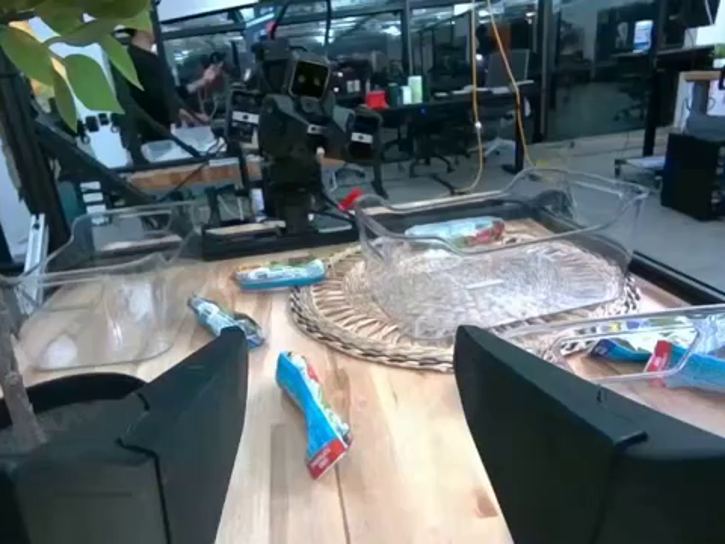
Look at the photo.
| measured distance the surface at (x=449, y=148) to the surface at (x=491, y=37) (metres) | 1.14 |
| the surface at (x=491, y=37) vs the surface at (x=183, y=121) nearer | surface at (x=183, y=121) |
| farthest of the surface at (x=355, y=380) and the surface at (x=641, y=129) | surface at (x=641, y=129) |
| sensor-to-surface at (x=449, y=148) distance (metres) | 5.15 |
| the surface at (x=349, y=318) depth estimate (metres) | 0.52 |
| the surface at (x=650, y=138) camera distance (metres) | 4.58 |
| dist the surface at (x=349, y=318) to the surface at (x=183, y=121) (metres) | 2.14 |
